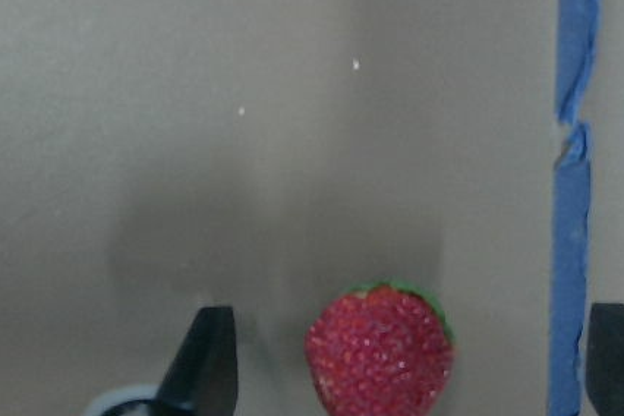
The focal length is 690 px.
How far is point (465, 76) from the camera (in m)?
0.148
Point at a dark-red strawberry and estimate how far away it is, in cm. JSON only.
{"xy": [381, 346], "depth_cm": 14.2}
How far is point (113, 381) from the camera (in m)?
0.152
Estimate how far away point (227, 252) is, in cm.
14.9
